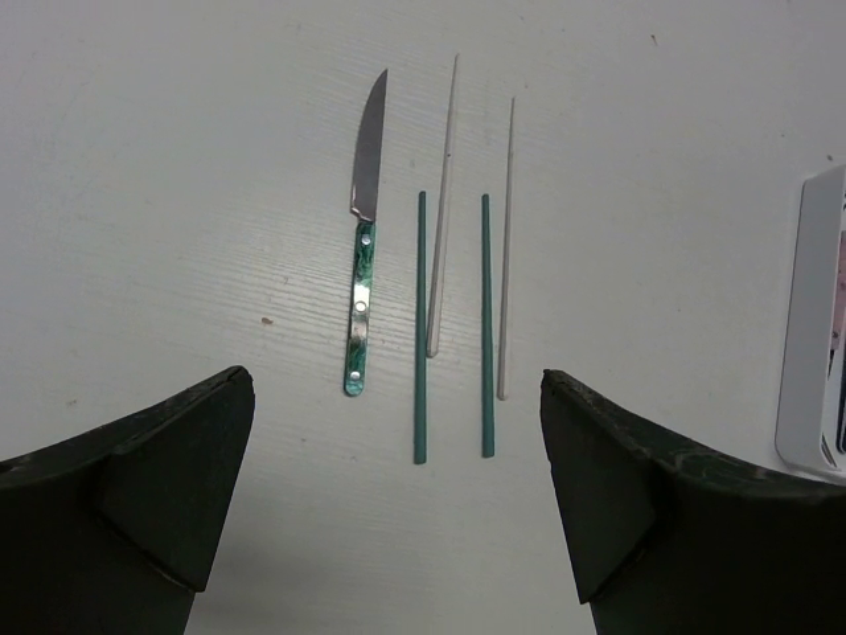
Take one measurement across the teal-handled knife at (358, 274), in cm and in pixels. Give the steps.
Physical size: about 22.1 cm
Endpoints: (350, 396), (372, 86)
Apparent size = sqrt((372 - 350)^2 + (396 - 86)^2) = 311 px
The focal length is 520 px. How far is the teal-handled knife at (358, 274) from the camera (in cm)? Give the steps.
Distance from the camera = focal length * physical size / apparent size = 520 * 22.1 / 311 = 37.0 cm
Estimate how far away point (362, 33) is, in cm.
37.8
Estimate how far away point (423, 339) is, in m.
0.356
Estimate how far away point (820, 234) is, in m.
0.438
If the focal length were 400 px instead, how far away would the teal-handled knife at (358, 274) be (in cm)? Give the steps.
Distance from the camera = focal length * physical size / apparent size = 400 * 22.1 / 311 = 28.4 cm
